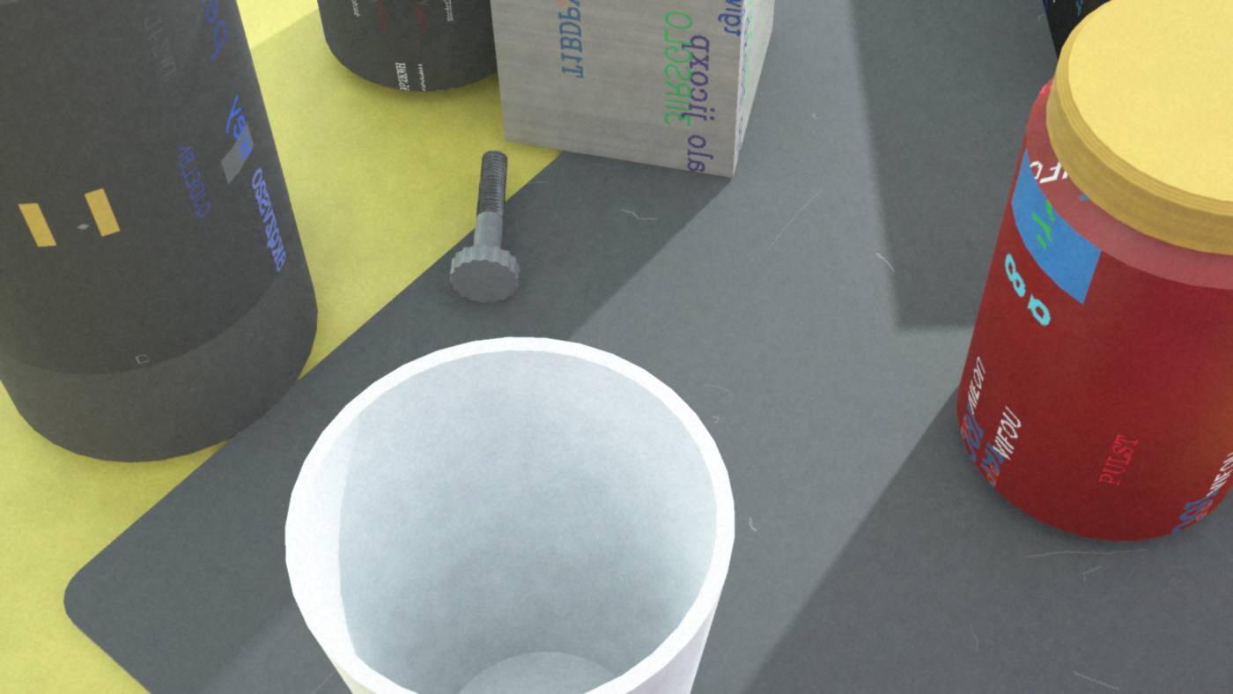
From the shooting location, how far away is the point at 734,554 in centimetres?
40.7

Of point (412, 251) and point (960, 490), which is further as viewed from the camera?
point (412, 251)

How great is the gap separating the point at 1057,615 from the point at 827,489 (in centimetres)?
6.5

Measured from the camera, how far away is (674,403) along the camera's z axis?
0.302m

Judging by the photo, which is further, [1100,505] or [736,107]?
[736,107]

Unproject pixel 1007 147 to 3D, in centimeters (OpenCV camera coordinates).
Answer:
(11.9, -6.1, 49.0)

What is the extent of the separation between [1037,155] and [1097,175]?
0.023 meters

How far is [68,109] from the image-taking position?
1.079ft

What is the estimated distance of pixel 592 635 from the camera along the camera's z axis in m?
0.377

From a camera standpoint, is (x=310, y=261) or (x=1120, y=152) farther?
(x=310, y=261)

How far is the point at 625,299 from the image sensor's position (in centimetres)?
45.7

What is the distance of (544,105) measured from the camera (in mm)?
478

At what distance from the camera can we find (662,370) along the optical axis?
442mm

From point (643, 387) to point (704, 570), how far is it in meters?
0.036

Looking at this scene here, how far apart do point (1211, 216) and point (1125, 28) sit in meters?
0.051

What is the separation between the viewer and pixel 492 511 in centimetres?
34.5

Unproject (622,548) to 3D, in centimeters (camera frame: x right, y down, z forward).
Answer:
(0.1, 4.3, 34.6)
